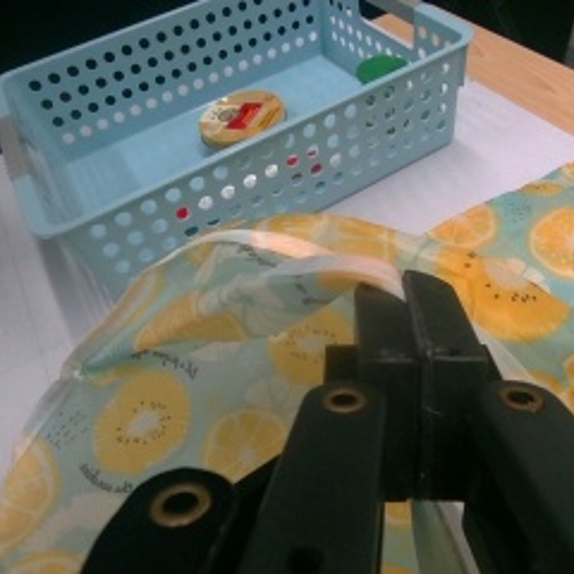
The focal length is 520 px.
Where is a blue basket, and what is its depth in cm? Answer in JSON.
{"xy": [106, 187], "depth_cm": 41.6}
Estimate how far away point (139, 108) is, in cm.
44.8
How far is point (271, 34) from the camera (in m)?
0.471
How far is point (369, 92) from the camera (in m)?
0.317
